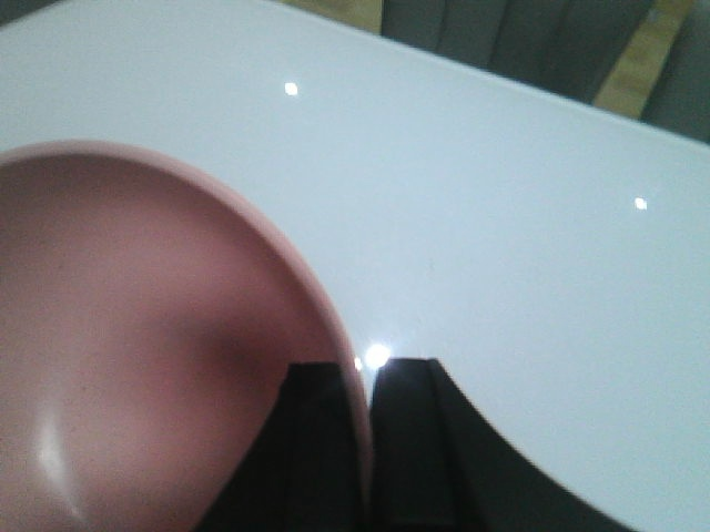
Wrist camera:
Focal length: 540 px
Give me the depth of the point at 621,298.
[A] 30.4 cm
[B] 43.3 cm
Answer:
B
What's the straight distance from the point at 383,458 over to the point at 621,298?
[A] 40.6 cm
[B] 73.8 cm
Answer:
A
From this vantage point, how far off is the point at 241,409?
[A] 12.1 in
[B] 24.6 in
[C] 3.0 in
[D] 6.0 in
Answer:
D
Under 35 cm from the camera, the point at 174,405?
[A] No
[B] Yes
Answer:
B
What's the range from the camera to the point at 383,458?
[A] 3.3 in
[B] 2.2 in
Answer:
A
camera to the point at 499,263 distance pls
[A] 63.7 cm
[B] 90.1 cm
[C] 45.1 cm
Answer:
C
